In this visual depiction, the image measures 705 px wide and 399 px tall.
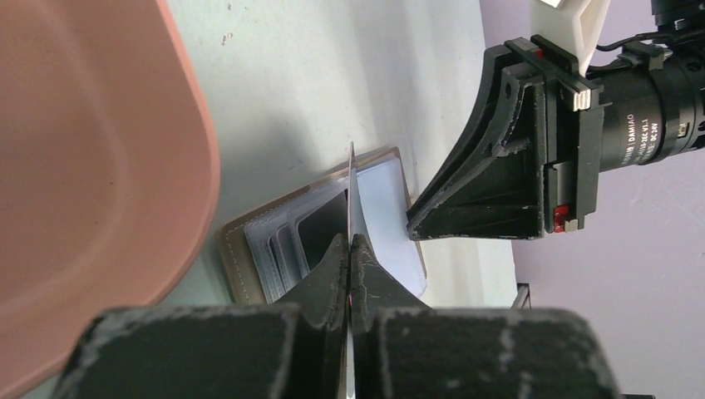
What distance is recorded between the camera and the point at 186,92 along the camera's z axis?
85mm

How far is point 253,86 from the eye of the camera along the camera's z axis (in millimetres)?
157

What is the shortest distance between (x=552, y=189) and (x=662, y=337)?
0.529m

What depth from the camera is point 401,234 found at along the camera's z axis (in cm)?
22.5

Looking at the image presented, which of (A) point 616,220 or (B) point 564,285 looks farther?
(B) point 564,285

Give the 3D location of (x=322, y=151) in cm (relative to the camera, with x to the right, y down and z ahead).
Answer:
(-1.7, -2.6, 19.2)

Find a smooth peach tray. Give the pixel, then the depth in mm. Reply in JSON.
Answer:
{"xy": [83, 166], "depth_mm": 97}

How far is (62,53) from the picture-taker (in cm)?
9.5

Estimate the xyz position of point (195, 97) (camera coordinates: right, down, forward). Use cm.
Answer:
(-3.8, -2.5, 8.4)

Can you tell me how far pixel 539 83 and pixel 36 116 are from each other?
181 mm

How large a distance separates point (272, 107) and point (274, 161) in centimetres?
2.5

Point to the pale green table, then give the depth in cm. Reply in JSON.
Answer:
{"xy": [332, 66], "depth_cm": 20.7}

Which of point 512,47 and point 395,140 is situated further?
point 395,140

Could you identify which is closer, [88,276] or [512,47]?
[88,276]

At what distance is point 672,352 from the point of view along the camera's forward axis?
52.0 cm

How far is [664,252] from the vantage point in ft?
1.660

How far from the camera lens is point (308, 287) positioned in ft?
0.298

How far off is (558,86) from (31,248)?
0.643 feet

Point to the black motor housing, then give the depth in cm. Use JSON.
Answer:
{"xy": [640, 125], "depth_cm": 17.1}

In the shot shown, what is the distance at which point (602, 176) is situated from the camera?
1.748 feet

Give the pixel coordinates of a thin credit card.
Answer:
(352, 187)

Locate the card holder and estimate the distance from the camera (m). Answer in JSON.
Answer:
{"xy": [249, 249], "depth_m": 0.136}
